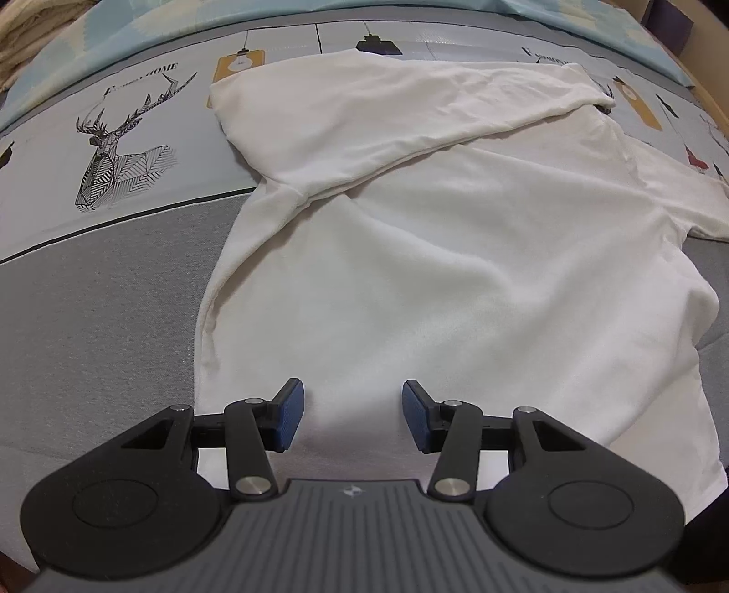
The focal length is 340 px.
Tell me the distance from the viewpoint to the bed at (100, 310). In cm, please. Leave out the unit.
20.5

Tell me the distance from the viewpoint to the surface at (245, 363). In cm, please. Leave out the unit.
19.5

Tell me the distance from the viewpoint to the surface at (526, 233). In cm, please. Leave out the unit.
22.4

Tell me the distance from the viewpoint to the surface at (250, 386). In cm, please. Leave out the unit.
19.0

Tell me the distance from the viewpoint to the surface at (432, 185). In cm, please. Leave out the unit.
23.9

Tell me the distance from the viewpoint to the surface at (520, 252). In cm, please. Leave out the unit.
22.0

